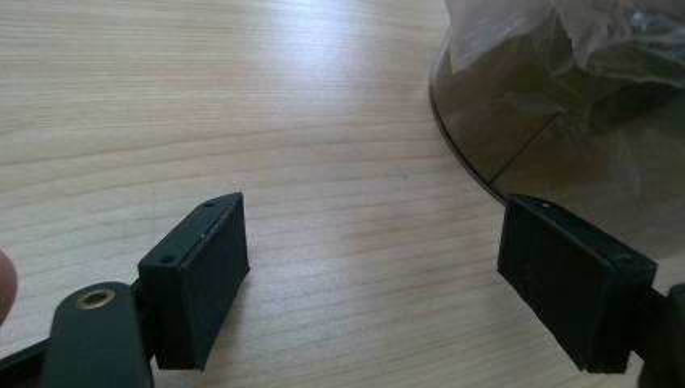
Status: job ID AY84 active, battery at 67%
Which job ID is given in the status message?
AY84
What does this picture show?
It shows the two black jaws of an open gripper over a light wood-grain surface, with a shiny curved container lined with clear plastic at the upper right.
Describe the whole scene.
A pair of dark gripper jaws reaches in from the bottom corners, open and holding nothing. Beneath them is a pale surface with a wood grain, and a shiny, curved container with clear plastic draped over its rim stands at the upper right. A bit of what looks like a fingertip shows at the left edge.
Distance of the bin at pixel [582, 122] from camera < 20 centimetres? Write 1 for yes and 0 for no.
1
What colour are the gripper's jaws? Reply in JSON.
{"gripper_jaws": "black"}
